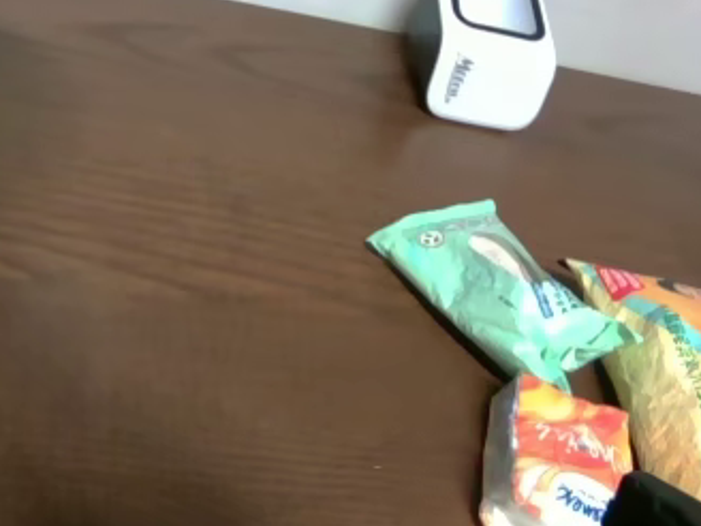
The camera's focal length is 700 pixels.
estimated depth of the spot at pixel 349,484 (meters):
0.27
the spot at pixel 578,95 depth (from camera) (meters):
0.62
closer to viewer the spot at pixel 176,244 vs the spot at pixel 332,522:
spot at pixel 332,522
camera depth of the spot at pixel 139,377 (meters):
0.27
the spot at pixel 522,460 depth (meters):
0.26
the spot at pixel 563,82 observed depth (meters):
0.63
